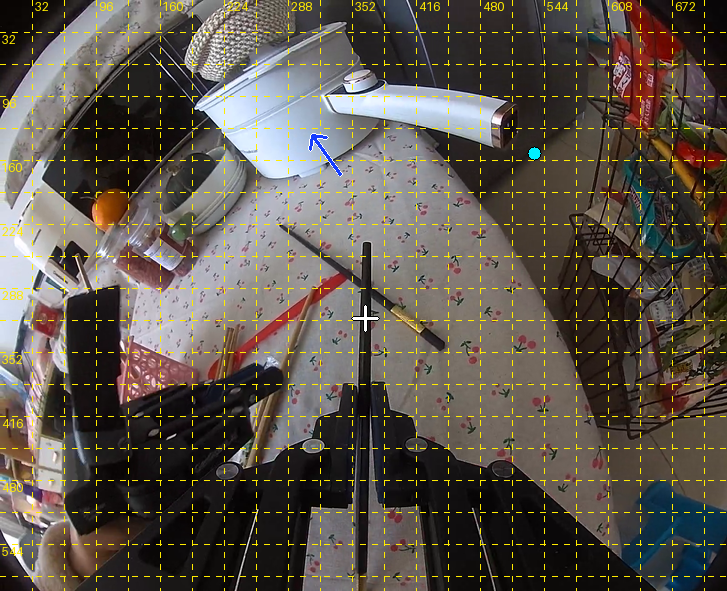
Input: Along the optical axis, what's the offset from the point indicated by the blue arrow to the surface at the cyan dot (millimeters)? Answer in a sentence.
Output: Depth difference is 299 mm.
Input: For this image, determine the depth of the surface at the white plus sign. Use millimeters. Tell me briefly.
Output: 149 mm, roughly.
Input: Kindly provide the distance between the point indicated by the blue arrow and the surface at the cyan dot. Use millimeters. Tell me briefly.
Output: roughly 668 mm
